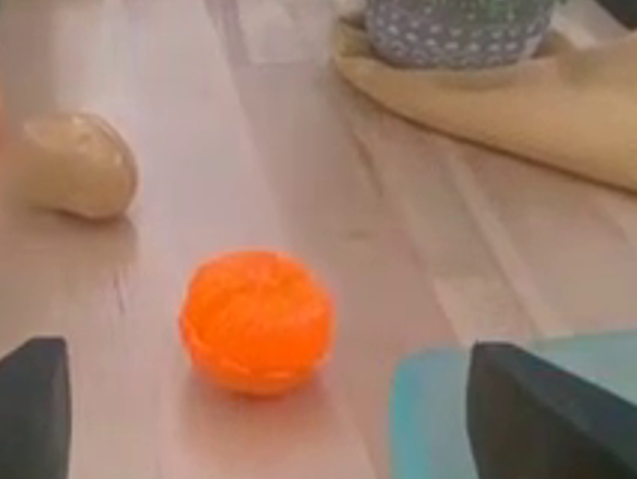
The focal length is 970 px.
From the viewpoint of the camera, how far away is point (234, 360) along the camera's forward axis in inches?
12.61

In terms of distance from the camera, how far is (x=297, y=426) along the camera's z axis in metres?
0.33

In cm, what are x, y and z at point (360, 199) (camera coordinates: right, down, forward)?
(1.7, -1.8, 44.0)

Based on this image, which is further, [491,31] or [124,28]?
[124,28]

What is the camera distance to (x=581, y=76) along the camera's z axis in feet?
1.61

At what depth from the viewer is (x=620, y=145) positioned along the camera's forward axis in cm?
45.4

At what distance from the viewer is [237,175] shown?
0.45 m

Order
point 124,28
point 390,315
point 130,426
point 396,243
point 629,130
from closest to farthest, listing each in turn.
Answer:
point 130,426 < point 390,315 < point 396,243 < point 629,130 < point 124,28

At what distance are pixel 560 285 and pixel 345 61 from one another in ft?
0.57

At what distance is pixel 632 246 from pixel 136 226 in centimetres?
20.9

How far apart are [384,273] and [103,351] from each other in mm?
119

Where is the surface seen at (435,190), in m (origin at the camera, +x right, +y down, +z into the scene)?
(0.051, -0.022, 0.449)

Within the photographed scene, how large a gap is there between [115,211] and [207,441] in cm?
12.1

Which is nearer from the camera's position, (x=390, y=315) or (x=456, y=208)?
(x=390, y=315)

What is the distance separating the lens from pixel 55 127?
396 mm

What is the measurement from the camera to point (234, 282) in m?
0.33

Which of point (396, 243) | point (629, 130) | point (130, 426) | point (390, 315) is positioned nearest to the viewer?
point (130, 426)

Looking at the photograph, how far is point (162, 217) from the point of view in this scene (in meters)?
0.41

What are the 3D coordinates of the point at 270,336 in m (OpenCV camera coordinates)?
(-0.017, 0.032, 0.320)

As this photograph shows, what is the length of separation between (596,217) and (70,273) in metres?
0.23

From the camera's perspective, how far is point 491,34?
1.551 feet

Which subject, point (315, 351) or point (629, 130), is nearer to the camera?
point (315, 351)
